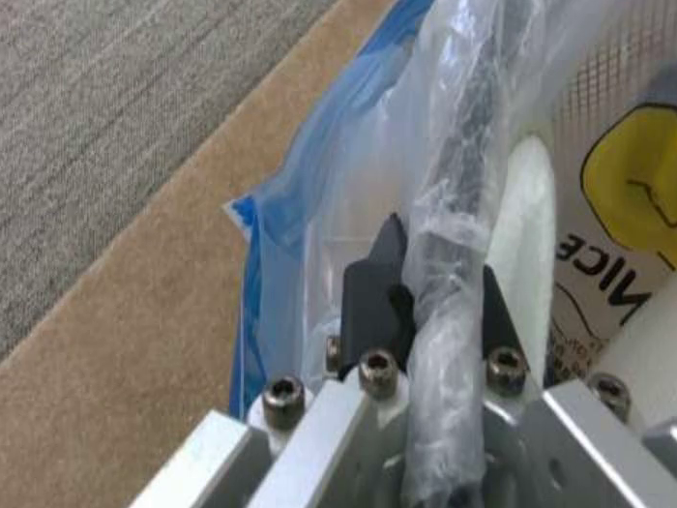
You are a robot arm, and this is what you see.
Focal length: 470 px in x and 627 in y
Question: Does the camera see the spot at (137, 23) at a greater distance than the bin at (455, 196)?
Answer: Yes

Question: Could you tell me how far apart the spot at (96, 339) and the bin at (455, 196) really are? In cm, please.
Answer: Somewhere around 42.1 centimeters.

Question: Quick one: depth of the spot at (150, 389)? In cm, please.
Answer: Estimated at 43.0 centimeters.

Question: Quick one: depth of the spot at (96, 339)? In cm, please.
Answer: 44.6 centimeters from the camera.

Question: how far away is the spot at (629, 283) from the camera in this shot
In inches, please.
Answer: Depth: 8.0 inches.

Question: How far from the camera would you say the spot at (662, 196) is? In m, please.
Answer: Roughly 0.176 meters.

